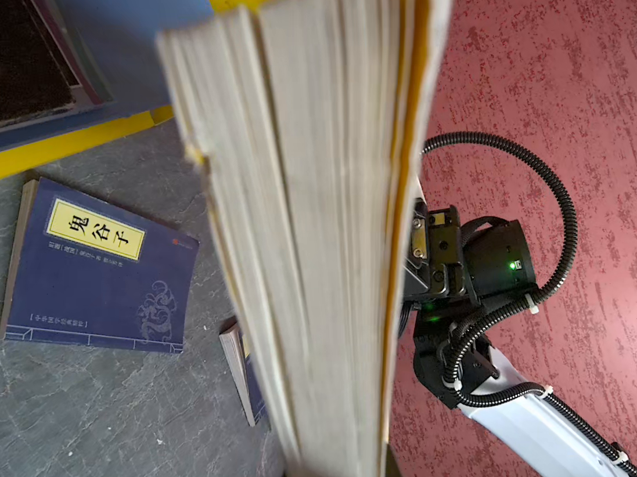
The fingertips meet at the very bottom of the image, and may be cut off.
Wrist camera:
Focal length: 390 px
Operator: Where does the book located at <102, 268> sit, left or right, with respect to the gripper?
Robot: Left
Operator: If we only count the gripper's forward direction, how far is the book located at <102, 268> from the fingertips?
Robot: 11.0 inches
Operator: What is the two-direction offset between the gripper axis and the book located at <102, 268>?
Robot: 9.1 inches to the left and 4.2 inches down
